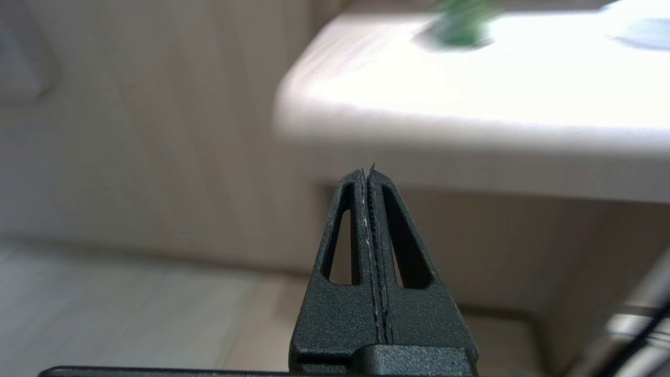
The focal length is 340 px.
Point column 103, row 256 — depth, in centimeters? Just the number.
103.4
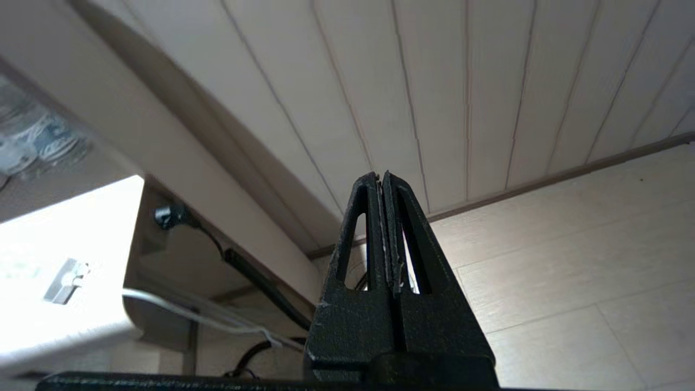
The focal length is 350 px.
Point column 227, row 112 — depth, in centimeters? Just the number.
66.7
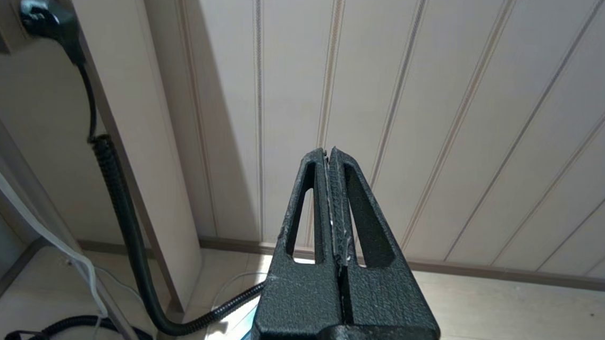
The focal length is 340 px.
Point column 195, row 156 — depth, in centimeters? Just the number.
73.8
